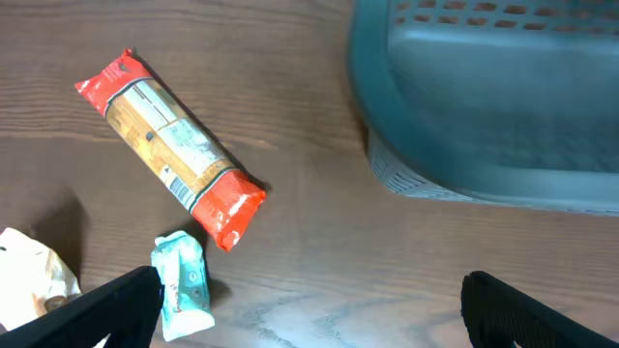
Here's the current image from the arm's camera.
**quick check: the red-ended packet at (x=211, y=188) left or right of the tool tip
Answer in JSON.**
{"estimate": "left"}

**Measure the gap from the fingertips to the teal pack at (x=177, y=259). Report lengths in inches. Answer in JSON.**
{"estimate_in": 12.1}

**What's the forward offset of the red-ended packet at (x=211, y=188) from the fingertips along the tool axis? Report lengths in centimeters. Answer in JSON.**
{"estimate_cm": 25.8}

